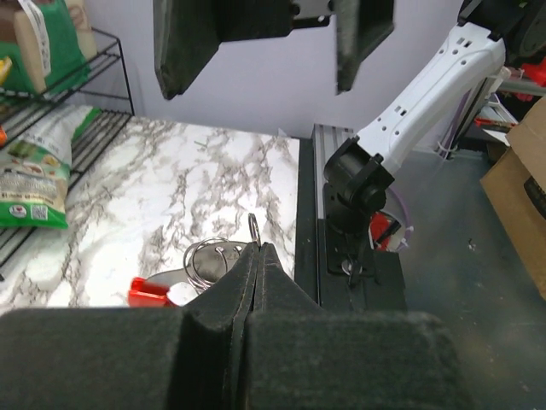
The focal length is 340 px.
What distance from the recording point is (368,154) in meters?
0.44

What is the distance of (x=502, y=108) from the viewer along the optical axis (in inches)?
39.14

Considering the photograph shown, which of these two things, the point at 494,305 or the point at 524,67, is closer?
the point at 494,305

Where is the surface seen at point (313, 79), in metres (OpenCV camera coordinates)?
(0.079, -0.268, 0.693)

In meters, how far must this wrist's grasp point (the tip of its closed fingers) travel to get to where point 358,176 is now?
0.32

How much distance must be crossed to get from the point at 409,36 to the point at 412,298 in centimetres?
48.1

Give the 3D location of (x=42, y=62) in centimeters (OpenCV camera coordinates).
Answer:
(-31.8, -19.9, 45.0)

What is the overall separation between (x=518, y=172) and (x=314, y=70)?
0.42 m

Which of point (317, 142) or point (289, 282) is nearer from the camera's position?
point (289, 282)

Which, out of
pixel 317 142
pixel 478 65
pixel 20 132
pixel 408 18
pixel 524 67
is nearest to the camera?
pixel 478 65

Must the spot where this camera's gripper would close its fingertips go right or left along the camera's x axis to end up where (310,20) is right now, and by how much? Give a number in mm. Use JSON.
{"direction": "right", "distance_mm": 26}

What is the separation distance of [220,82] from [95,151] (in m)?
0.28

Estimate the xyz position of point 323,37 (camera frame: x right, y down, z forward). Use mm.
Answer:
(92, -327, 631)

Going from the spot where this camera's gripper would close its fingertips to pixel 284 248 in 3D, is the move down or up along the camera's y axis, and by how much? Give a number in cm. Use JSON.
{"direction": "down", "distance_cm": 4.1}

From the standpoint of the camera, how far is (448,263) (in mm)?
525

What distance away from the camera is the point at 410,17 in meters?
0.60

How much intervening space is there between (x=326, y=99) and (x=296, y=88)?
0.232 ft

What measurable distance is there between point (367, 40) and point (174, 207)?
0.46m

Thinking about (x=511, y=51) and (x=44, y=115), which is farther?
(x=44, y=115)

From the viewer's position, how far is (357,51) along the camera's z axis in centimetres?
10.8

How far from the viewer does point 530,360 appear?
0.43 metres

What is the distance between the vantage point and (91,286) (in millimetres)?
428

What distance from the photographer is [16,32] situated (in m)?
0.42

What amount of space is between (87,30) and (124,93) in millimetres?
148

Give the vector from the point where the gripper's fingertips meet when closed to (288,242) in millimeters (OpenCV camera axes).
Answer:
(27, 33, 372)

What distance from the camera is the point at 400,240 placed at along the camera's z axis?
1.789 ft

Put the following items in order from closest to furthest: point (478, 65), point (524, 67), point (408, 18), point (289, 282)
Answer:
point (289, 282) < point (478, 65) < point (408, 18) < point (524, 67)
